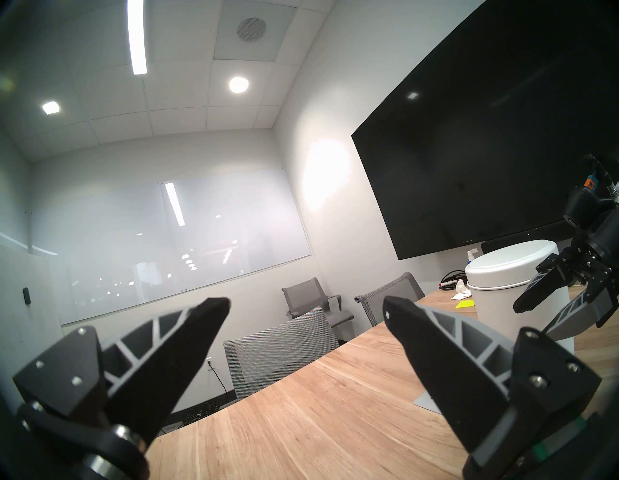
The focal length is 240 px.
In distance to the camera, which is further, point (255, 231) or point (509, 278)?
point (255, 231)

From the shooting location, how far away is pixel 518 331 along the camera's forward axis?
31.0 cm

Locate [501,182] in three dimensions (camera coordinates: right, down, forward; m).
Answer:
(0.830, -0.240, 0.902)

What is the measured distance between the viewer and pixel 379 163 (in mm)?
1490

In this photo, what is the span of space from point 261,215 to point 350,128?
4.666ft

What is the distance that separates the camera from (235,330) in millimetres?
2357

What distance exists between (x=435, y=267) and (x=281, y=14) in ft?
7.338

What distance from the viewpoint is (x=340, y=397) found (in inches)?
23.05

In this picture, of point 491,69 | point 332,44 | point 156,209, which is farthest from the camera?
point 156,209

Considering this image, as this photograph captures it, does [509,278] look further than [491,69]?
No

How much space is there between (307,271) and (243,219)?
0.976 metres

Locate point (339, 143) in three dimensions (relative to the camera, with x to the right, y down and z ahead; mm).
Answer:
(276, -822, 1996)

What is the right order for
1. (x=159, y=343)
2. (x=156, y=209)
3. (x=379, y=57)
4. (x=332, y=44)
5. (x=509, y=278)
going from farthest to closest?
(x=156, y=209), (x=332, y=44), (x=379, y=57), (x=509, y=278), (x=159, y=343)

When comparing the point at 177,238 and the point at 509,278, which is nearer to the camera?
the point at 509,278

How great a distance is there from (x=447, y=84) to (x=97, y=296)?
3099 millimetres

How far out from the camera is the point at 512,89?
74.2 centimetres

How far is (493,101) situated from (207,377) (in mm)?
2954

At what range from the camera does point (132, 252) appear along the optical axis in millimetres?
2152

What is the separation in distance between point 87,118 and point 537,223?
11.164ft

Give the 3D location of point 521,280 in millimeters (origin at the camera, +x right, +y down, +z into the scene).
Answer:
(312, 61, 297)

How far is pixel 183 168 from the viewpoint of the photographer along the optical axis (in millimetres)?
2541

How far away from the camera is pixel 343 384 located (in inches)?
25.55

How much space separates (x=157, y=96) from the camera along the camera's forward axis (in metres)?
1.979
